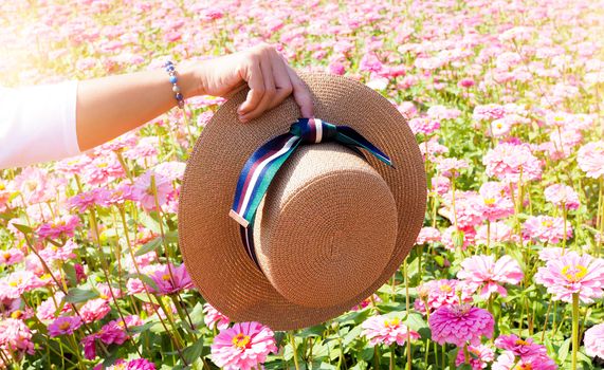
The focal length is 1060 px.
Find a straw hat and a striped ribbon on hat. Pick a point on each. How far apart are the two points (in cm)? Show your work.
Straw hat: pixel (303, 210), depth ≈ 124.6 cm
Striped ribbon on hat: pixel (273, 163), depth ≈ 125.9 cm
Offset in the image plane ≈ 6.6 cm
Depth offset = 125.9 - 124.6 = 1.3 cm
Distance = √(offset in the image plane² + depth offset²) = √(6.6² + 1.3²) = 6.7 cm
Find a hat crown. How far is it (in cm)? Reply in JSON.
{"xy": [326, 225], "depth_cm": 126.4}
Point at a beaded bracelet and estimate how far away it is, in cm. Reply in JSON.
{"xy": [174, 82], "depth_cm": 136.6}
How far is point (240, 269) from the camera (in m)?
1.40
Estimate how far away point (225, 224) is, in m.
1.37
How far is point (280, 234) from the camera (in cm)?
125.3
